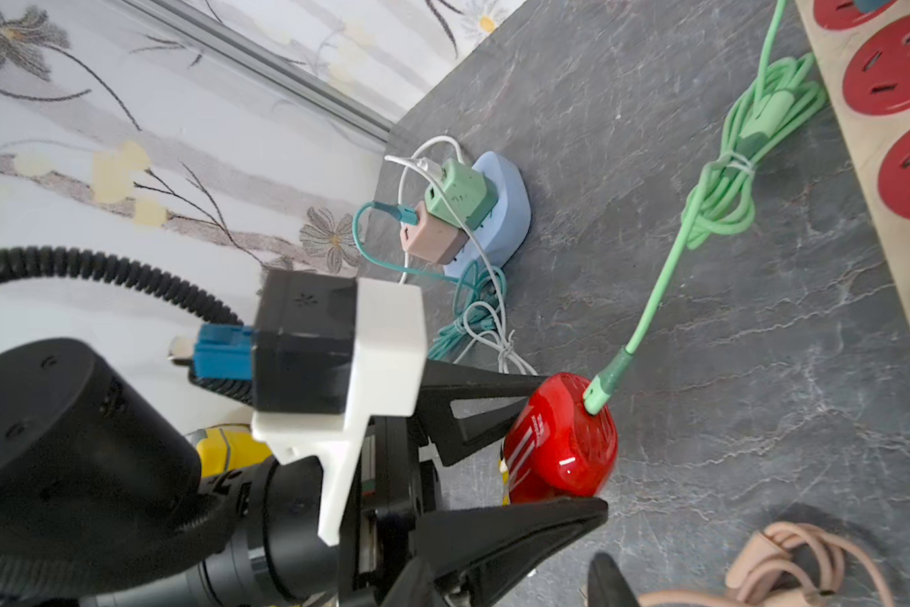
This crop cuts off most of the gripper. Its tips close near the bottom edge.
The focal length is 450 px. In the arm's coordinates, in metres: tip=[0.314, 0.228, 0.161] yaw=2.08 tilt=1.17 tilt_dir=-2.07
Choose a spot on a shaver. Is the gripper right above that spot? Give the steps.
Shaver: pixel (557, 449)
Going straight down, the gripper lands at: (777, 573)
Gap right in the picture ≈ -0.038 m
Gap up in the picture ≈ 0.039 m
Picture right, in the arm's axes = (cos(yaw), sin(yaw)) = (cos(2.08), sin(2.08)) = (-0.487, 0.873)
Picture up, in the arm's axes = (-sin(yaw), cos(yaw)) = (-0.873, -0.487)
Move = gap right * picture right + gap up * picture up = -0.038 * (-0.487, 0.873) + 0.039 * (-0.873, -0.487) = (-0.016, -0.052) m
New position = tip + move = (0.314, 0.228) + (-0.016, -0.052) = (0.298, 0.176) m
Distance to move = sqrt((-0.016)^2 + (-0.052)^2) = 0.054 m
Lined up (within 0.02 m)? 0.054 >= 0.02, so no
